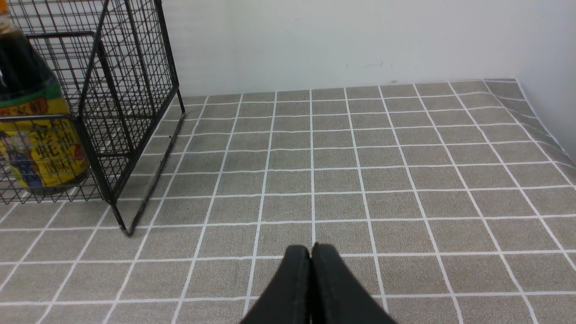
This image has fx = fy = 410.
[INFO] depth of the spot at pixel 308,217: 14.0 inches
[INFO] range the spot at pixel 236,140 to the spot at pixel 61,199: 7.3 inches
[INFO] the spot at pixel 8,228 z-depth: 14.7 inches
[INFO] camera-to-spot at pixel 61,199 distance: 16.0 inches
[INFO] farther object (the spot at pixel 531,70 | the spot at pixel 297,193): the spot at pixel 531,70
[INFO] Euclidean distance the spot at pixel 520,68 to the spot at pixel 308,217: 15.5 inches
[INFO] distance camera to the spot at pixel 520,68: 21.8 inches
